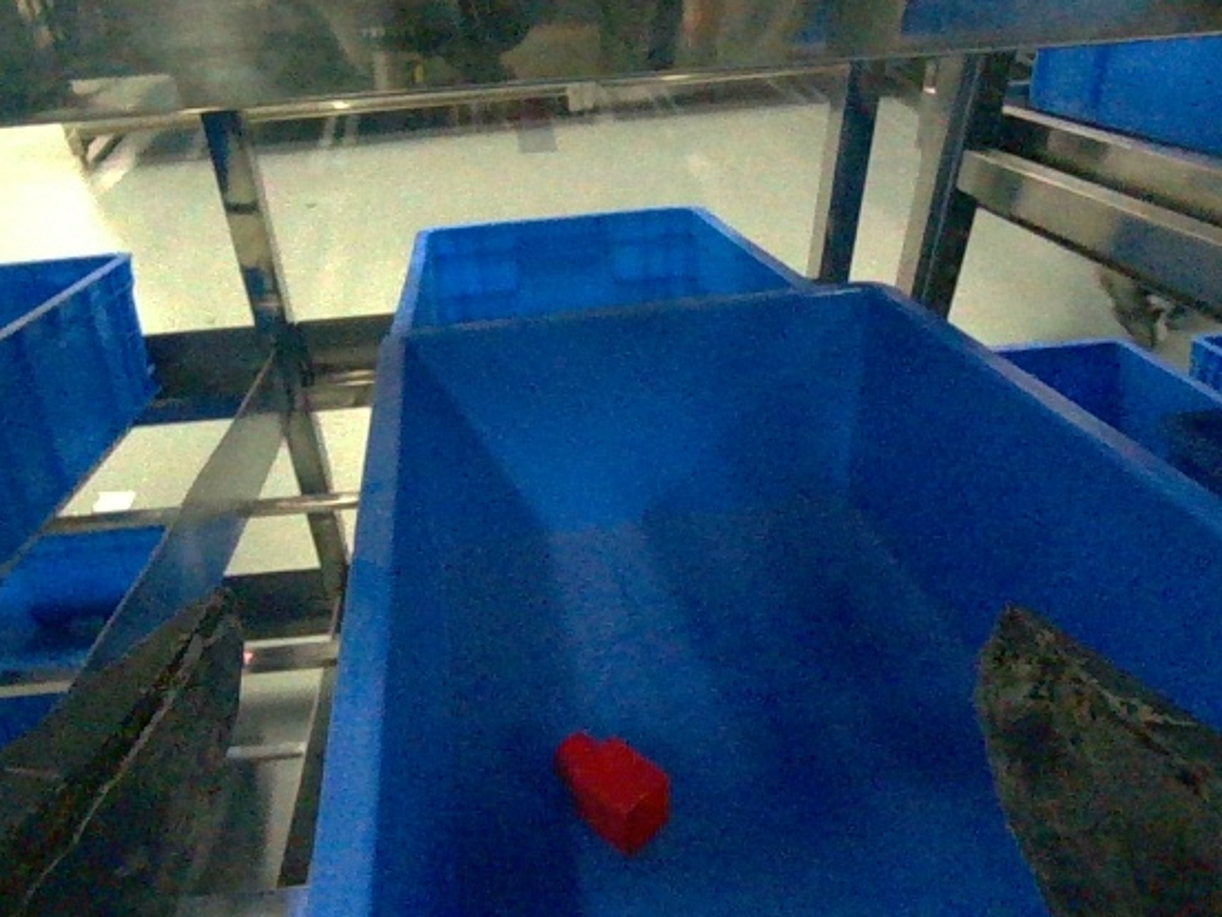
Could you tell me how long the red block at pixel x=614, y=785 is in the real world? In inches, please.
2.4 inches
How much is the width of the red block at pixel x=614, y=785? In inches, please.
1.6 inches
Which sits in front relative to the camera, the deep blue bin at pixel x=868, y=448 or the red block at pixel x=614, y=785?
the red block
